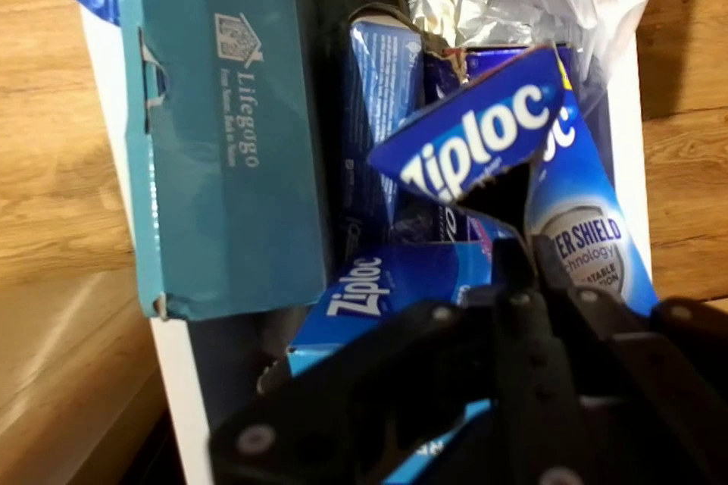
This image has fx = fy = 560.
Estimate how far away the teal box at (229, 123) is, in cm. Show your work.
Real span: about 8.1 cm
Edges: (127, 131), (314, 117)
Span in the image = sqrt((314 - 127)^2 + (131 - 117)^2) = 188 px
Distance from the camera = focal length * real span / span in the image = 560 * 8.1 / 188 = 24.1 cm
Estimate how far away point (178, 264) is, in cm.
22.1
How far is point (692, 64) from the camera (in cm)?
93.4
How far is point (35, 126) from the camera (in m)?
0.82
